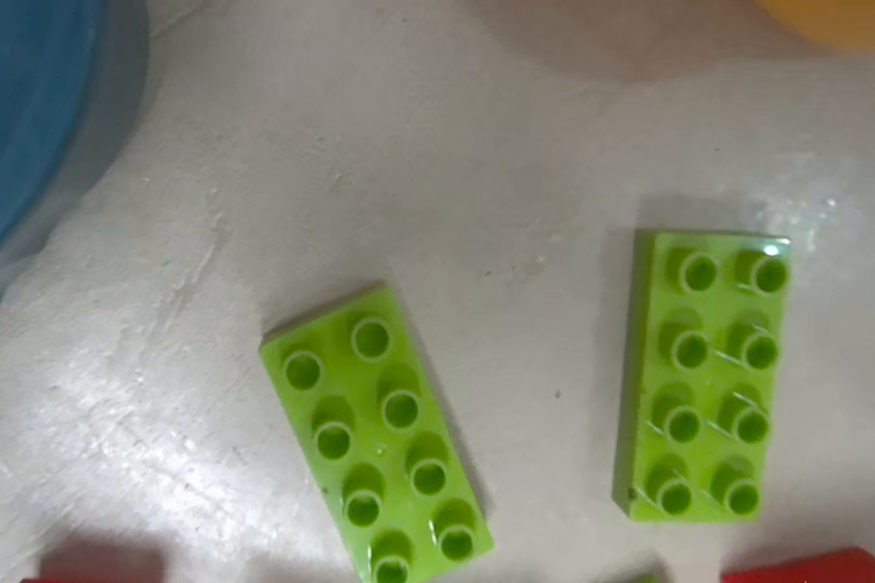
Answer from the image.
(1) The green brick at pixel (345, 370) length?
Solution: End to end, the green brick at pixel (345, 370) spans about 6.2 cm.
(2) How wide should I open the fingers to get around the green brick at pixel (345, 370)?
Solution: The breadth of the green brick at pixel (345, 370) is about 3.1 cm.
